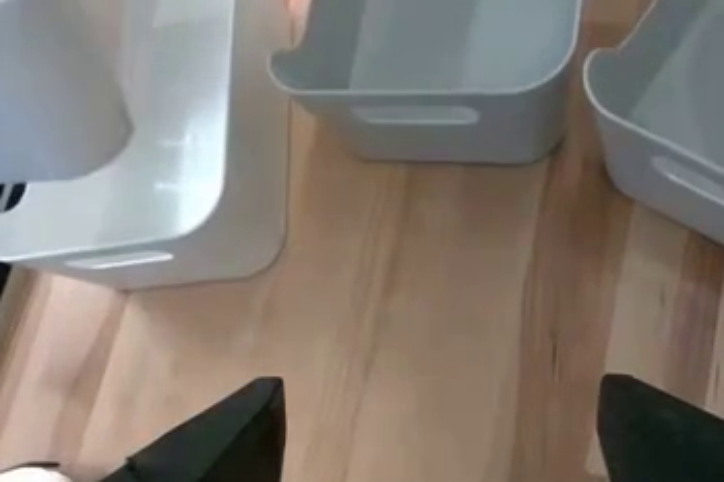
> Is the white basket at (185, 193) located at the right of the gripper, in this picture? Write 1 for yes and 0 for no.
0
